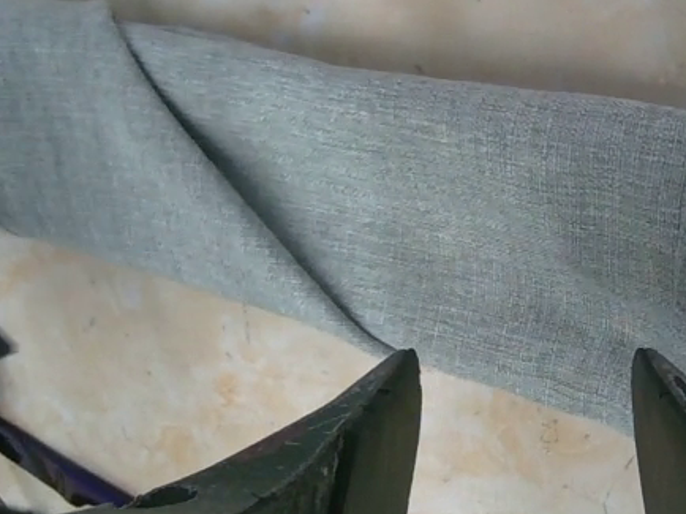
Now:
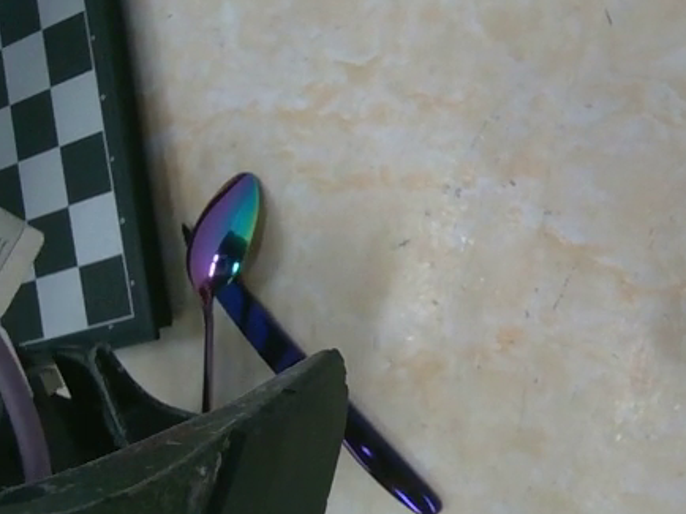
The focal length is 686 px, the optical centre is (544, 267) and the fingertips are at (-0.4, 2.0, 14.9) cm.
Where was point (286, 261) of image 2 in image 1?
[16, 380]
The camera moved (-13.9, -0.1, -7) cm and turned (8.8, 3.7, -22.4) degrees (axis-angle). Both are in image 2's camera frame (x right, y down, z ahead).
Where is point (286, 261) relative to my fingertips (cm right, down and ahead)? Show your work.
Match in image 1: (16, 380)
Lens distortion: small
Corrected for the turn = (16, 380) rotated by (-8.8, -3.7, 22.4) degrees = (-90, 261)
Parallax in x = -90 − 286 = -376 px
Pixels from centre = -90 − 544 = -634 px
Depth = (focal length × move right − pixels from centre × move ahead) ÷ parallax = (686 × (-13.9) − (-634) × (-7)) ÷ (-376) = (-9535.4 − 4438) ÷ (-376) = -13973.4 ÷ (-376) = 37.2 cm
Right of the camera = (x − centre x) × depth ÷ focal length = (286 − 544) × 37.2 ÷ 686 = -14.0 cm
Down from the camera = (y − centre y) × depth ÷ focal length = (261 − 267) × 37.2 ÷ 686 = -0.3 cm
Offset = (right, down, depth) − fingertips = (-14.0, -0.3, 37.2) − (-0.4, 2.0, 14.9) = (-13.6, -2.3, 22.3) cm
Would closing now pinch that exact spot? no
